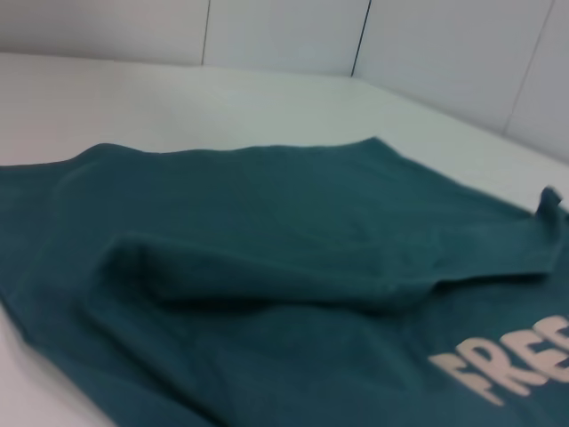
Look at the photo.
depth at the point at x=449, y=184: 65.9 centimetres
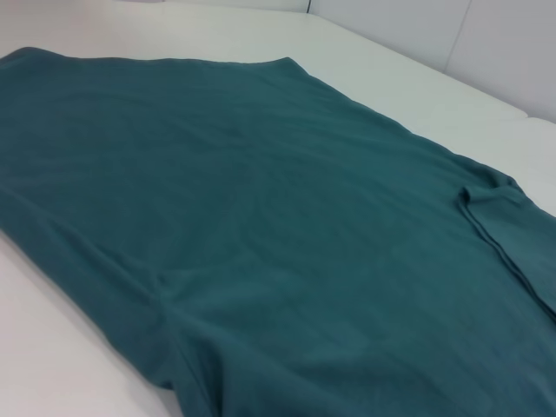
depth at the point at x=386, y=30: 114.4 centimetres
